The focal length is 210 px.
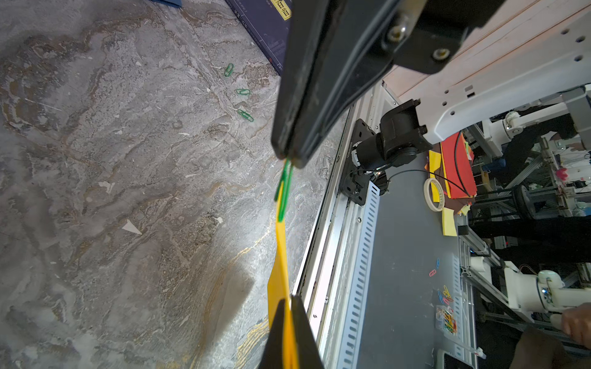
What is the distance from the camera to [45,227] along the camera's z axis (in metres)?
0.19

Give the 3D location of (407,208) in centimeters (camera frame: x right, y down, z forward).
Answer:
(29.3, 4.5, 51.8)

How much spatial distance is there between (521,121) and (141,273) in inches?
54.62

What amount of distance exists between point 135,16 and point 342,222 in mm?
426

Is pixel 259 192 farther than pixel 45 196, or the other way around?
pixel 259 192

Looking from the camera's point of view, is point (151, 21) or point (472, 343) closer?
point (151, 21)

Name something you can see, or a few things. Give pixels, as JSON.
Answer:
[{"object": "yellow document", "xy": [279, 280]}]

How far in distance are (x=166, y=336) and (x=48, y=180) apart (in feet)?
0.60

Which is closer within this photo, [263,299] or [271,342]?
[271,342]

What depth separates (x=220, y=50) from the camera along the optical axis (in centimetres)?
33.5

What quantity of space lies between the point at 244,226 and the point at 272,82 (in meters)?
0.25

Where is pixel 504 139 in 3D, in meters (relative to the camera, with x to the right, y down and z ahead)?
(0.987, -0.214, 0.954)

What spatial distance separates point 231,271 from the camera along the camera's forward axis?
0.867 ft

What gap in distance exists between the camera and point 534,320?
26.98 inches

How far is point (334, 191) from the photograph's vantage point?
1.302ft

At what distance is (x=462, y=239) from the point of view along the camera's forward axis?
2.113ft

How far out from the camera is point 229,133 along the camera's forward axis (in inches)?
12.13

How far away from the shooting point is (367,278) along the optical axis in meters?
0.39
